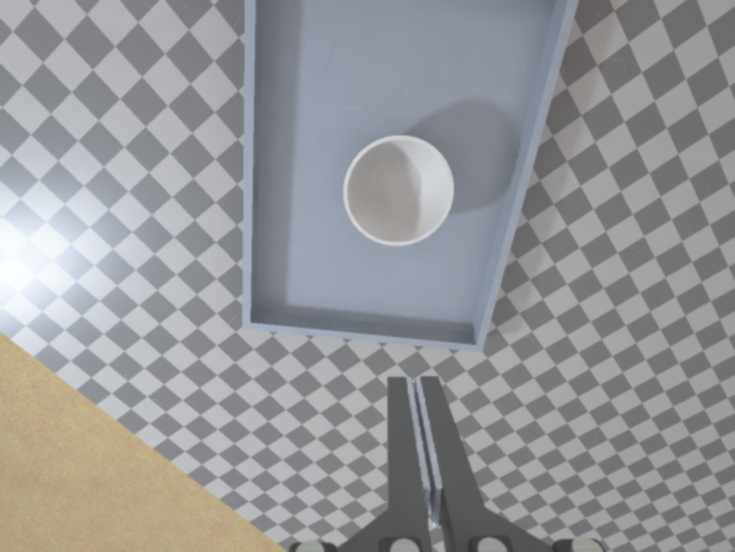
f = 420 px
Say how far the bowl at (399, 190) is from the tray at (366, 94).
8.2 centimetres.
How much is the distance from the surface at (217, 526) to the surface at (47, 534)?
77.7 centimetres.
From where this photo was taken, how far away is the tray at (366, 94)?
34.3 centimetres.
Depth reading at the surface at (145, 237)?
39.1 centimetres.
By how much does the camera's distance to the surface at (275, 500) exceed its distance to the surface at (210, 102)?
18.6 centimetres.
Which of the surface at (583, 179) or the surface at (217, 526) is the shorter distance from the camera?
The surface at (583, 179).
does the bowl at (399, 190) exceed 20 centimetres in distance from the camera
Yes.
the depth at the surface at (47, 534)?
191.5 centimetres.
